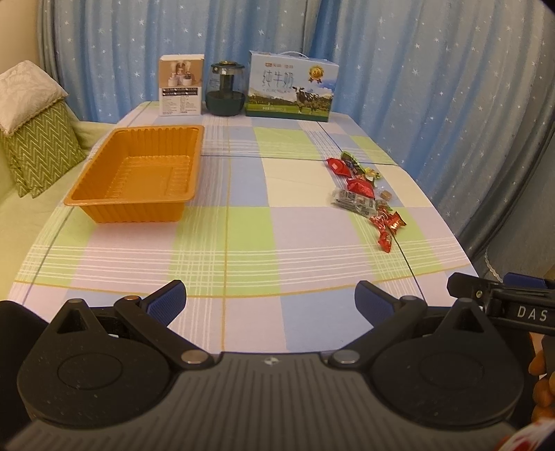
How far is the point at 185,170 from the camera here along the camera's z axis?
0.497 m

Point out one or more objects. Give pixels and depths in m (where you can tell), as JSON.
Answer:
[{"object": "orange tray", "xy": [104, 197]}, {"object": "milk carton", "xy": [291, 92], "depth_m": 0.726}]

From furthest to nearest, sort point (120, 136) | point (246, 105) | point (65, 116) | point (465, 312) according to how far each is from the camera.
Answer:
point (65, 116) → point (246, 105) → point (120, 136) → point (465, 312)

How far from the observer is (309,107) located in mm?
766

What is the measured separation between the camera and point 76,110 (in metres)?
1.102

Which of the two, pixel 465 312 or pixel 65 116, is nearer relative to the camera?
pixel 465 312

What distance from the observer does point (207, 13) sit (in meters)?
0.760

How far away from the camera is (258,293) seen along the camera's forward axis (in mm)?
317

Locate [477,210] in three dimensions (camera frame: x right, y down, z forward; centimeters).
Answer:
(108.0, -4.6, 103.1)

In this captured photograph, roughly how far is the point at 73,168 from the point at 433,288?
56.69 inches

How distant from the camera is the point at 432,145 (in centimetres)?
100.6

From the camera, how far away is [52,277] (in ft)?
0.878

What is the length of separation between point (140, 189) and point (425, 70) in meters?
1.051

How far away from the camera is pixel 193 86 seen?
669 millimetres

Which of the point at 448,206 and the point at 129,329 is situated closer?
the point at 129,329

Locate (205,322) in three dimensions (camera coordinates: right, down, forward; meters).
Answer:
(-0.076, 0.120, 0.278)

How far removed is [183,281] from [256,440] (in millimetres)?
303

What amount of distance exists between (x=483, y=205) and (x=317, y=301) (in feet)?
4.276
